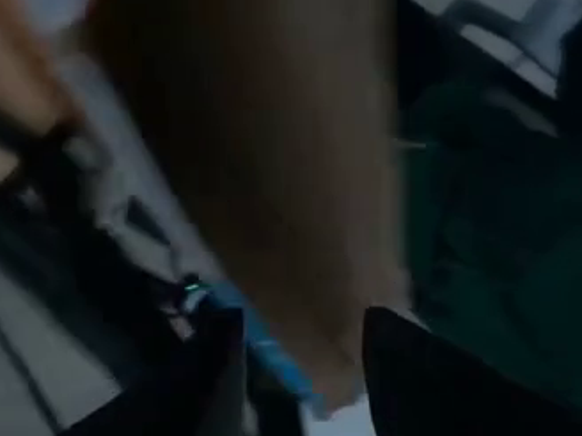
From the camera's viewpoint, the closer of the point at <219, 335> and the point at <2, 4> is the point at <219, 335>.
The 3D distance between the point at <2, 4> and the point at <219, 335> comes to 14.4 inches.
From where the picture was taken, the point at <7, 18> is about 14.7 inches away.
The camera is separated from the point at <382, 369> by 3.6 inches.
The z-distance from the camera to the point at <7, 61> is 15.3 inches.
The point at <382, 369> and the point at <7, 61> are 15.3 inches apart.
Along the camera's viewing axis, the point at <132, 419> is 2.4 inches out.
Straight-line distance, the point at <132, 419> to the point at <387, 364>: 1.7 inches.
